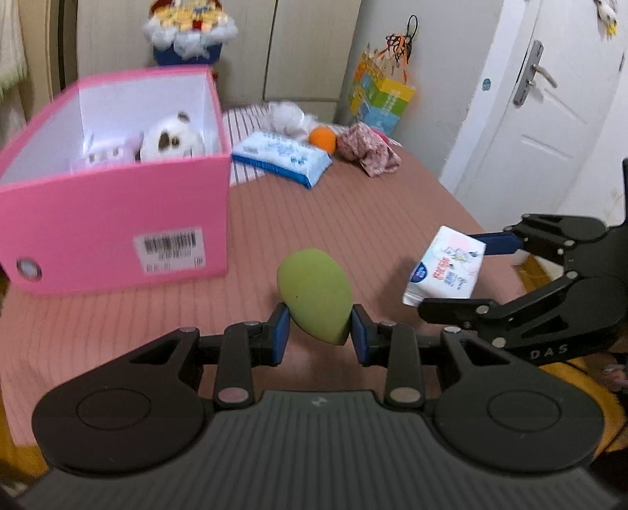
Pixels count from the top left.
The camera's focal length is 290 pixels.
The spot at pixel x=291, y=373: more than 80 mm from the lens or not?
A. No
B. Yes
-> B
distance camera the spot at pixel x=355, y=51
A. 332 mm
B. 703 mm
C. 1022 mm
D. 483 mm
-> C
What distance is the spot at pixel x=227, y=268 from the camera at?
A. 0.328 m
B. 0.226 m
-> B
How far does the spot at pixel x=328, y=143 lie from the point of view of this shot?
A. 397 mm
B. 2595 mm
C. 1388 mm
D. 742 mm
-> A
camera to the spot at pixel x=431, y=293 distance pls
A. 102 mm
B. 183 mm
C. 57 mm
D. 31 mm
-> B
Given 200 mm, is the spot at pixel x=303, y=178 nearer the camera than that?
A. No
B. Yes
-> A
